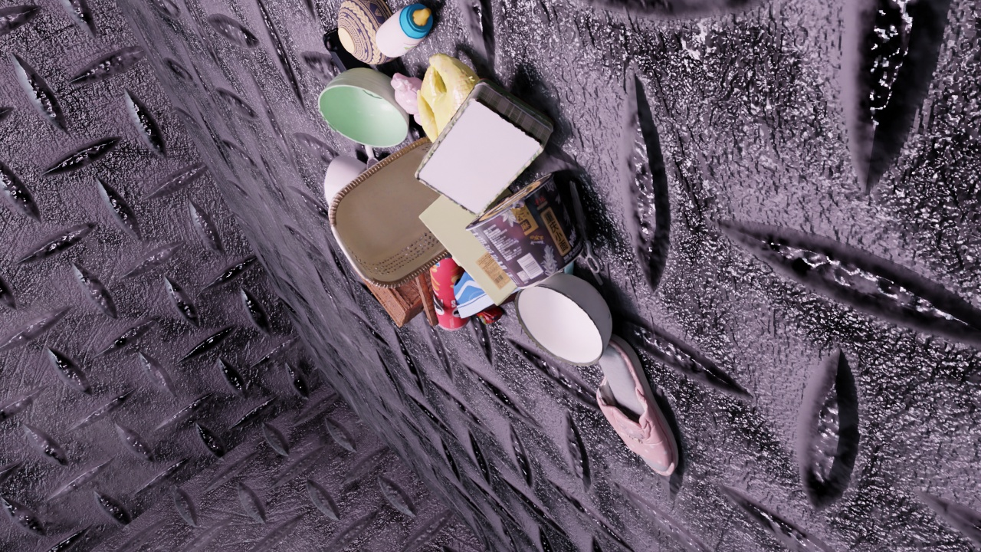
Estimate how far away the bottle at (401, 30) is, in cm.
97.5
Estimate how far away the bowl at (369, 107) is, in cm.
115.2
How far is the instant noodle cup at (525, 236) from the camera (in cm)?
94.1
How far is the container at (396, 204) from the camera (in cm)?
112.9
